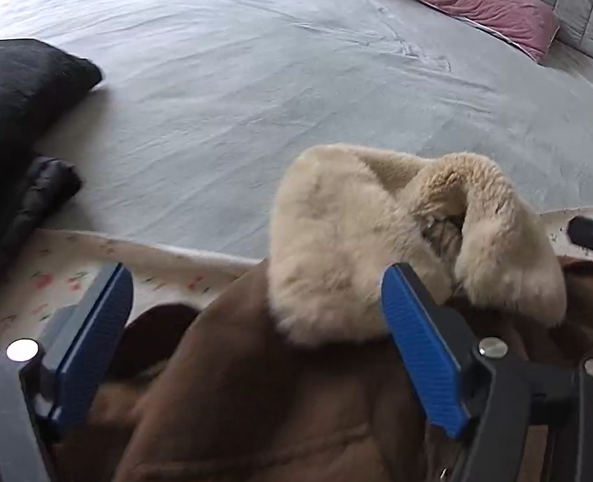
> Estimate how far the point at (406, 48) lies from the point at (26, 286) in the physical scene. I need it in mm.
714 mm
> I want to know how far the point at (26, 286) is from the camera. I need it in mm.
244 mm
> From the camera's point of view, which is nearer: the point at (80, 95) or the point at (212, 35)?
the point at (80, 95)
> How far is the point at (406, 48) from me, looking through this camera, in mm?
674 mm
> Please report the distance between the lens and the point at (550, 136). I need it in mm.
557 mm
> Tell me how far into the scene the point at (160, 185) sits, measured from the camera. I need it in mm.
341 mm
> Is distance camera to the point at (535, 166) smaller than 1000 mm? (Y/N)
Y
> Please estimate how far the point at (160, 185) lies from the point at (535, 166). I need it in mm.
480 mm
